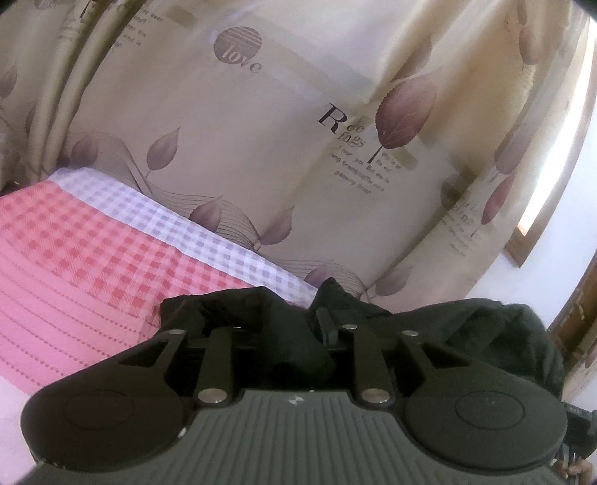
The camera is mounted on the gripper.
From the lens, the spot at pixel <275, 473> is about 36 mm away.
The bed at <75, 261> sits 241 mm from the camera.
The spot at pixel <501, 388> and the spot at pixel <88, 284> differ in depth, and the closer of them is the spot at pixel <501, 388>.
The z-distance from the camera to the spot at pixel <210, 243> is 464 mm.
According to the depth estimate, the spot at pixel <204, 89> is 394 mm from the camera.
